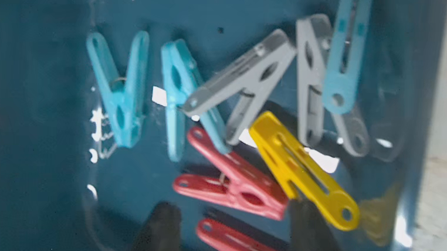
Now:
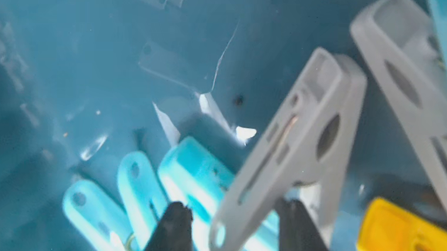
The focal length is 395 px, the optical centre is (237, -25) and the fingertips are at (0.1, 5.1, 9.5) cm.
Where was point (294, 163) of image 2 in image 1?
[247, 78]
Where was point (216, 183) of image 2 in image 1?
[191, 70]
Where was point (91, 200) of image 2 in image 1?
[100, 47]
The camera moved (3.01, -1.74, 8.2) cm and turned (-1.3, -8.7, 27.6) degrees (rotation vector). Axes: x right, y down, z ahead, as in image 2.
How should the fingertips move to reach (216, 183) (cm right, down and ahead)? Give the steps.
Match in image 1: (191, 70)
Lens distortion: small
Without the rotation = (191, 70) rotated by (1.3, 8.7, -27.6) degrees = (296, 57)
Parallax in y = 57 - 183 = -126 px
Pixels from centre = 57 - (-25) = 82 px
Depth = (focal length × move down - pixels from centre × move ahead) / parallax = (395 × (-1.74) - 82 × 8.2) / (-126) = (-687.3 - 672.4) / (-126) = -1359.7 / (-126) = 10.8 cm
Right of the camera ≈ -0.6 cm
Down from the camera ≈ 5.3 cm
From the fingertips = (right, down, depth) - fingertips = (-0.6, 5.3, 10.8) - (0.1, 5.1, 9.5) = (-0.7, 0.2, 1.3) cm
Would the fingertips close on that exact spot? maybe
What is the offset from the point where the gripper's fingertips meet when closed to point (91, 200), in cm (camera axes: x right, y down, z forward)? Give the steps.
Match in image 1: (100, 47)
Lens distortion: small
Without the rotation = (100, 47) rotated by (1.3, 8.7, -27.6) degrees = (207, 75)
Parallax in y = 75 - 200 = -125 px
Pixels from centre = 75 - (-25) = 100 px
Depth = (focal length × move down - pixels from centre × move ahead) / parallax = (395 × (-1.74) - 100 × 8.2) / (-125) = (-687.3 - 820) / (-125) = -1507.3 / (-125) = 12.1 cm
Right of the camera ≈ -4.5 cm
Down from the camera ≈ 6.4 cm
From the fingertips = (right, down, depth) - fingertips = (-4.5, 6.4, 12.1) - (0.1, 5.1, 9.5) = (-4.6, 1.3, 2.6) cm
Would the fingertips close on that exact spot? no
